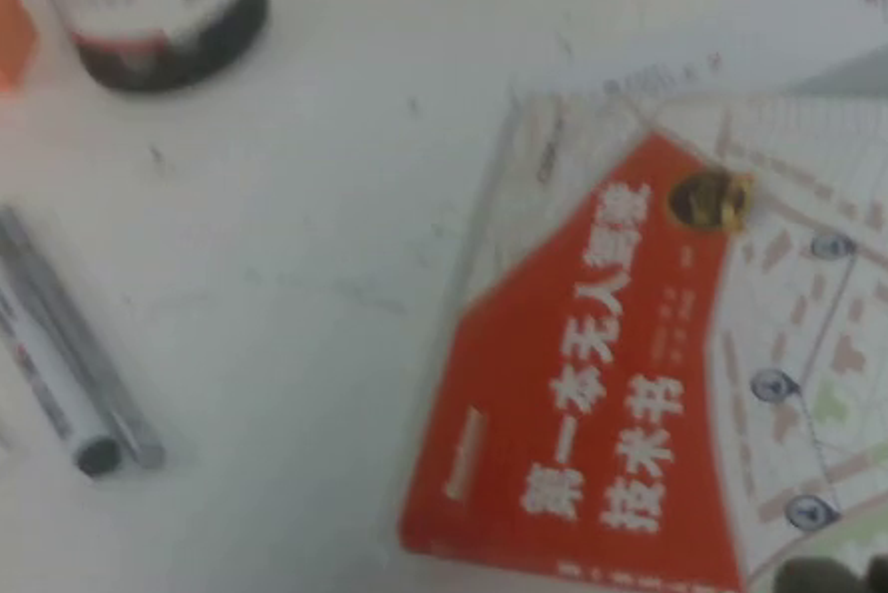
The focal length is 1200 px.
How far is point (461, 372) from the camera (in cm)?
37.6
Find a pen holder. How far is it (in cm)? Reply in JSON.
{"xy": [150, 4], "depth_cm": 46.8}
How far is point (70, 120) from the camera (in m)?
0.511
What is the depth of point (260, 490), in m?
0.397
